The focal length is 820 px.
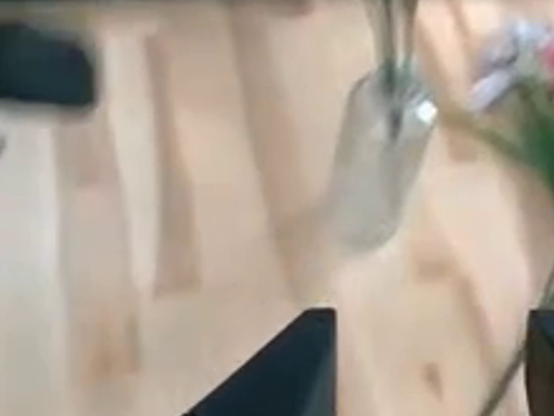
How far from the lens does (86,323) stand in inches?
20.19

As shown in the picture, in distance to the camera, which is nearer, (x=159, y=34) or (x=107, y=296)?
(x=107, y=296)

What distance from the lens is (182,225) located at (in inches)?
22.01

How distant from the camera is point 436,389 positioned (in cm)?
50.2

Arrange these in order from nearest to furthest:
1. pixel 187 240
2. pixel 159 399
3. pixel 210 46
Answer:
pixel 159 399, pixel 187 240, pixel 210 46

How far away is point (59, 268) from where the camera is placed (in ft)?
1.75

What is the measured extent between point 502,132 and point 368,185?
0.17 meters

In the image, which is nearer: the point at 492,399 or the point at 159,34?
the point at 492,399

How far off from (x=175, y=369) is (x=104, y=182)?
14.8 cm

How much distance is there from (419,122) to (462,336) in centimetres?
14.7

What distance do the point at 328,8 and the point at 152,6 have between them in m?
0.15

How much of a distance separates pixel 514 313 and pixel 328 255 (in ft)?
0.43

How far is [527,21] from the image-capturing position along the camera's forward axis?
71.0 cm

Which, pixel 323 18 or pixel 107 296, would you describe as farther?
pixel 323 18

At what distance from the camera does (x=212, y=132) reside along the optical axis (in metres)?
0.61

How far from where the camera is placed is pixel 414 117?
47.6 cm

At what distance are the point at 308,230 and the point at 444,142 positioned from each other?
13.8 centimetres

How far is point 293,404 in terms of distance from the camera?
0.252ft

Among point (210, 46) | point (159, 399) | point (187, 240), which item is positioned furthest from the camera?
point (210, 46)

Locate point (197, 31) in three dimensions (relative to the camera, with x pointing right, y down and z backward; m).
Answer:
(-0.061, -0.142, -0.670)

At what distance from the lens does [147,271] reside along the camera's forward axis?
21.16 inches

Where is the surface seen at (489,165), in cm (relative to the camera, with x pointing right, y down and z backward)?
(16.3, -3.3, -61.2)

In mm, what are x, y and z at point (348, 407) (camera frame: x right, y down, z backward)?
(44, 119, -492)
